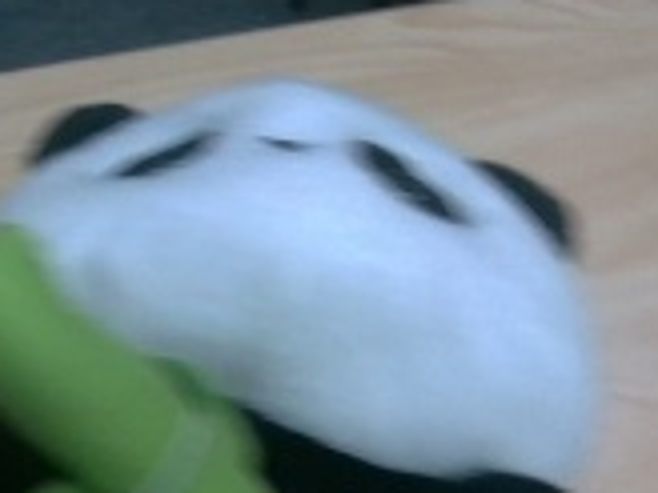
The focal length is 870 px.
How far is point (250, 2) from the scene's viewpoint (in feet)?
4.497

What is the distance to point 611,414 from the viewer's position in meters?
0.263

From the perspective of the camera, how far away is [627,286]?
0.295 metres

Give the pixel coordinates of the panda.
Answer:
[302,450]

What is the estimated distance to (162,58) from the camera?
33.9 cm

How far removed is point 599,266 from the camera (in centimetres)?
29.9

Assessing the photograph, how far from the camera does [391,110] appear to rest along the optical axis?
0.336 metres

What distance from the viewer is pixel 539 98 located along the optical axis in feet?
1.148

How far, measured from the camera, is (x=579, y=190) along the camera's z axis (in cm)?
32.0
